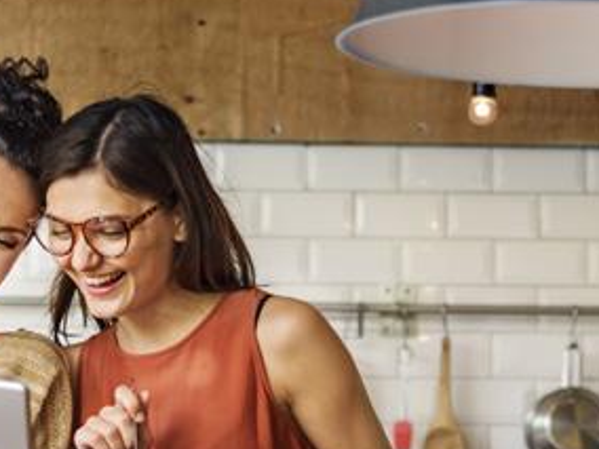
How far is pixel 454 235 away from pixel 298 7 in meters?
0.74

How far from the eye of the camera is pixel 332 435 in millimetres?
3102

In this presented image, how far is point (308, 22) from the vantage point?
5719mm

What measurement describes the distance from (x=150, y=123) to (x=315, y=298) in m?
2.61

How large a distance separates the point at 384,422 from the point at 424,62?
2.78 metres

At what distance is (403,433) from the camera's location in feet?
18.3

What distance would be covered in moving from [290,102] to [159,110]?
2.59m

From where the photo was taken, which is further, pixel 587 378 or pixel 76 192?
pixel 587 378

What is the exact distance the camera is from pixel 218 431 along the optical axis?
3057mm

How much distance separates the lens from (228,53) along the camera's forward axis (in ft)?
18.7

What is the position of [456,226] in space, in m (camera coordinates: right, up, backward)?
(0.42, -0.01, -5.72)

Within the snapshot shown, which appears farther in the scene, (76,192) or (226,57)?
(226,57)

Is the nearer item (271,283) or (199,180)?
(199,180)

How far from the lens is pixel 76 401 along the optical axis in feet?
10.5

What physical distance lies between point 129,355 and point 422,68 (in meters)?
0.62

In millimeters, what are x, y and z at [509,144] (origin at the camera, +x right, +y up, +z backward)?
(557, 213, -5729)

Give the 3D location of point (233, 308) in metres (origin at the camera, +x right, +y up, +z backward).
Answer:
(-0.10, -0.12, -3.13)

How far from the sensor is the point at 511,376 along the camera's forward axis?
18.7 ft

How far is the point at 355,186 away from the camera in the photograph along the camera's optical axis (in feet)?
18.7

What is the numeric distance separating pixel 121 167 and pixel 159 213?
90 mm

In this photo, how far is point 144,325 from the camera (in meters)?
3.14
